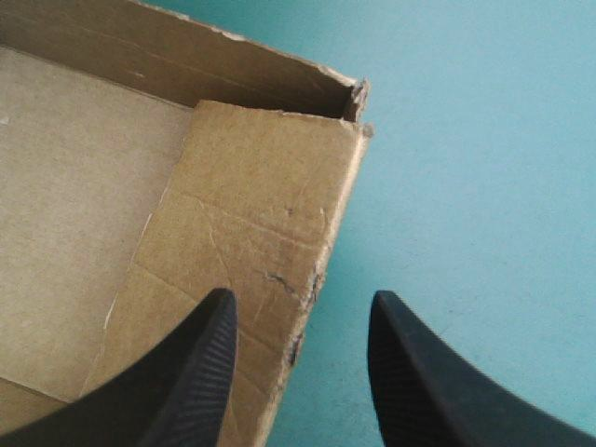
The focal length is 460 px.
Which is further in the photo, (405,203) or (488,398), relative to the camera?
(405,203)

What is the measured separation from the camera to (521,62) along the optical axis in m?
0.263

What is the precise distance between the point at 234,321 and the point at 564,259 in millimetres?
214

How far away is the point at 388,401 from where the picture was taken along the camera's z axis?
100mm

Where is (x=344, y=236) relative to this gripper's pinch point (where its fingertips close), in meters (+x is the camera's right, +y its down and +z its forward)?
(0.025, -0.013, 0.136)

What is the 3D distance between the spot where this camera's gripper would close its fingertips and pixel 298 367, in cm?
14.4

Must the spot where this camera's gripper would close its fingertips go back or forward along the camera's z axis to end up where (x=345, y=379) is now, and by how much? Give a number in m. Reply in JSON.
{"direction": "forward", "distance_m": 0.131}

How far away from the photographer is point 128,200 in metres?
0.251

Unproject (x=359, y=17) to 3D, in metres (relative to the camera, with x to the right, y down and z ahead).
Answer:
(0.036, -0.106, 0.266)

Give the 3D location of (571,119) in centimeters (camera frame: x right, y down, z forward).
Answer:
(15.4, -4.6, 26.0)

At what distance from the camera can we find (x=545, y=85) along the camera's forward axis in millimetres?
262

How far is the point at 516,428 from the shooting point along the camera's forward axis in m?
0.064

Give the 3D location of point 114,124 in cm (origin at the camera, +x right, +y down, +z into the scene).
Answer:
(-10.0, -4.3, 25.4)

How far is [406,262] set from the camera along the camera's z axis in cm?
25.6

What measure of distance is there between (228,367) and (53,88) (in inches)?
8.37

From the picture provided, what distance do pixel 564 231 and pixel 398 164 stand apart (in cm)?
9.8

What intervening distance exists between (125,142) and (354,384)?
7.17 inches

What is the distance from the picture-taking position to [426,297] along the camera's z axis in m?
0.255

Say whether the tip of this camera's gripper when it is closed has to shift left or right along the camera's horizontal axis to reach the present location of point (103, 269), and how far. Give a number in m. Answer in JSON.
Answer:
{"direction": "left", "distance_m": 0.106}

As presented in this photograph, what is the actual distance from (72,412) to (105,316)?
19.8 centimetres

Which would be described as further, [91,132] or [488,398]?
[91,132]

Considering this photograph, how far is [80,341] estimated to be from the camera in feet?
0.815

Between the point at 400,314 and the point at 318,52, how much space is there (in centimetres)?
19.6

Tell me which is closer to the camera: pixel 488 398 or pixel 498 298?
pixel 488 398

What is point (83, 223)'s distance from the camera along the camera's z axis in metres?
0.251
